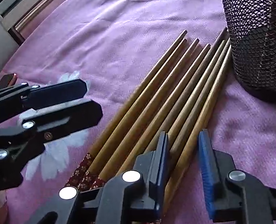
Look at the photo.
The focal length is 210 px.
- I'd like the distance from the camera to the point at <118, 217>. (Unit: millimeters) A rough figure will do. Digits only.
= 63
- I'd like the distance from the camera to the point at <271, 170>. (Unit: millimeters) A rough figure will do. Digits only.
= 93
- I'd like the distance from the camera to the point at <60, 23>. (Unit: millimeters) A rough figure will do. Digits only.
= 375
